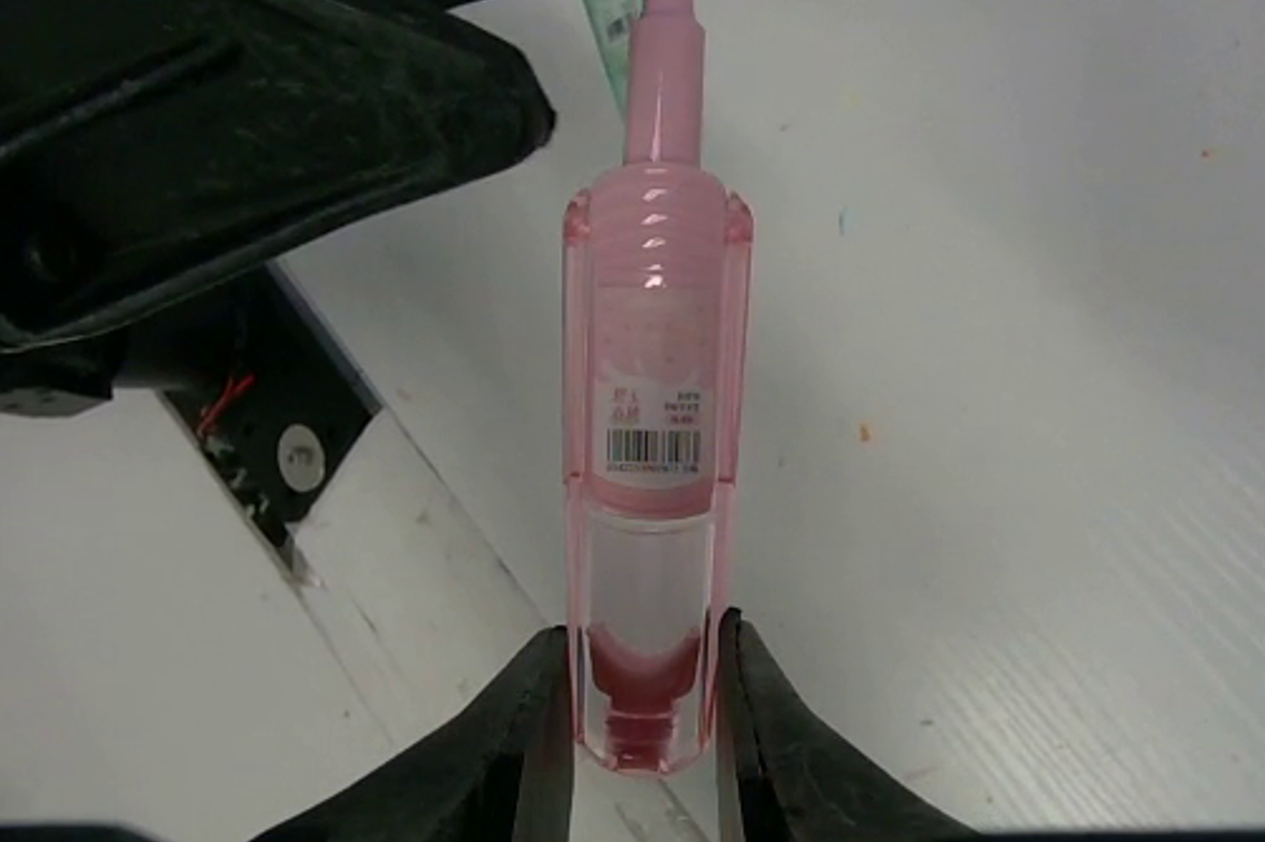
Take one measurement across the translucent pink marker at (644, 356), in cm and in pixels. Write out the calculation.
True span ≈ 2.6 cm
Opposite edges: (565, 356), (742, 356)
Span in pixels = 742 - 565 = 177 px
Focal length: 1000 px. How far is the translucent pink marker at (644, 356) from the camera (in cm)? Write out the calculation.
Depth = focal length × true span / span in pixels = 1000 × 2.6 / 177 = 14.7 cm
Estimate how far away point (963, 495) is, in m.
0.292
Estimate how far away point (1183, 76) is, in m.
0.250
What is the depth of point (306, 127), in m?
0.119
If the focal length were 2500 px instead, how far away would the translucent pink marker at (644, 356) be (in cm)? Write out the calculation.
Depth = focal length × true span / span in pixels = 2500 × 2.6 / 177 = 36.7 cm
